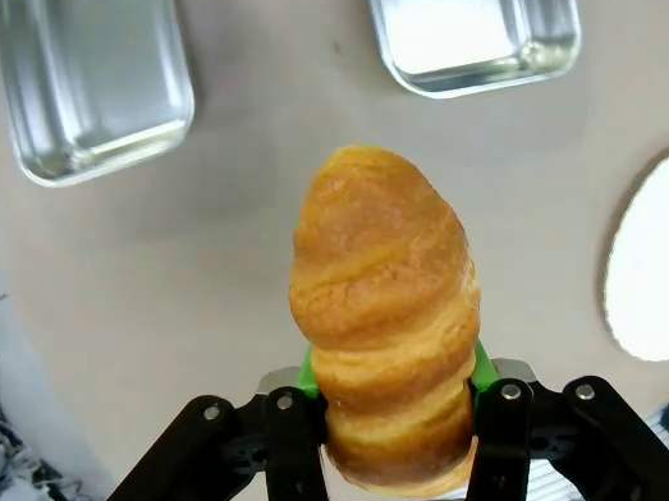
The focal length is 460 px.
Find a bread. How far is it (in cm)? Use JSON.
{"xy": [384, 292], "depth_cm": 9.7}
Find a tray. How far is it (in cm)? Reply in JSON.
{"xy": [83, 10], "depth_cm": 26.2}
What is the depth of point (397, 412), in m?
0.102
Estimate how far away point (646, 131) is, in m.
0.335
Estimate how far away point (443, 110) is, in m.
0.314
